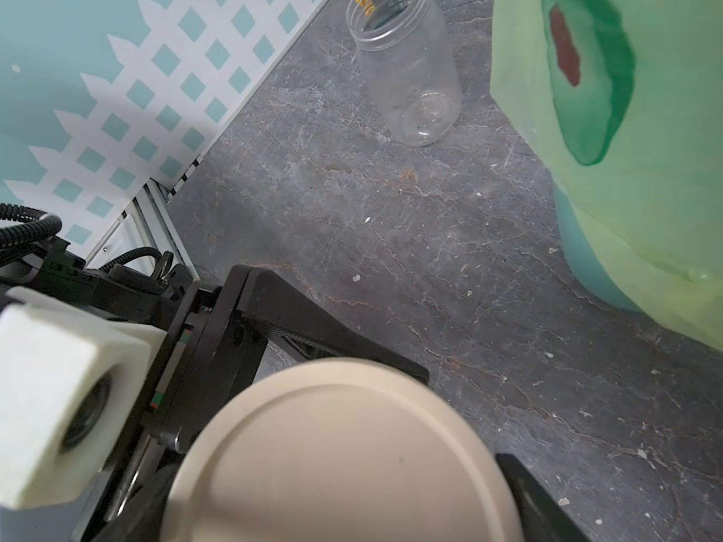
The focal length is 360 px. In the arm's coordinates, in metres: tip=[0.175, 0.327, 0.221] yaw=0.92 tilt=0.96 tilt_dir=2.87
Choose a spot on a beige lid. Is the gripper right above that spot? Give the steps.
Beige lid: at (343, 508)
Going straight down, the gripper lands at: (331, 494)
Gap right in the image ≈ 0.011 m
Gap up in the image ≈ 0.000 m
Image right, in the arm's axes = (cos(yaw), sin(yaw)) = (cos(0.92), sin(0.92)) = (0.606, 0.796)
Image up, in the arm's axes = (-sin(yaw), cos(yaw)) = (-0.796, 0.606)
Move = gap right × image right + gap up × image up = 0.011 × (0.606, 0.796) + 0.000 × (-0.796, 0.606) = (0.007, 0.009) m
Goal = tip + move = (0.175, 0.327) + (0.007, 0.009) = (0.182, 0.336) m
Distance to move = √(0.007² + 0.009²) = 0.011 m
Lined up (within 0.02 m)? 0.011 < 0.02, so yes
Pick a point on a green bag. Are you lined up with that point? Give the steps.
Green bag: at (676, 90)
Going straight down, the gripper lands at: (331, 494)
Gap right in the image ≈ 0.090 m
Gap up in the image ≈ 0.078 m
Image right, in the arm's axes = (cos(yaw), sin(yaw)) = (cos(0.92), sin(0.92)) = (0.606, 0.796)
Image up, in the arm's axes = (-sin(yaw), cos(yaw)) = (-0.796, 0.606)
Move = gap right × image right + gap up × image up = 0.090 × (0.606, 0.796) + 0.078 × (-0.796, 0.606) = (-0.008, 0.119) m
Goal = tip + move = (0.175, 0.327) + (-0.008, 0.119) = (0.167, 0.446) m
Distance to move = √((-0.008)² + 0.119²) = 0.119 m
Lined up (within 0.02 m)? 0.119 ≥ 0.02, so no
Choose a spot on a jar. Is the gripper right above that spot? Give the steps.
Jar: at (393, 16)
Going straight down, the gripper lands at: (331, 494)
Gap right in the image ≈ 0.006 m
Gap up in the image ≈ 0.305 m
Image right, in the arm's axes = (cos(yaw), sin(yaw)) = (cos(0.92), sin(0.92)) = (0.606, 0.796)
Image up, in the arm's axes = (-sin(yaw), cos(yaw)) = (-0.796, 0.606)
Move = gap right × image right + gap up × image up = 0.006 × (0.606, 0.796) + 0.305 × (-0.796, 0.606) = (-0.239, 0.190) m
Goal = tip + move = (0.175, 0.327) + (-0.239, 0.190) = (-0.064, 0.517) m
Distance to move = √((-0.239)² + 0.190²) = 0.305 m
Lined up (within 0.02 m)? 0.305 ≥ 0.02, so no
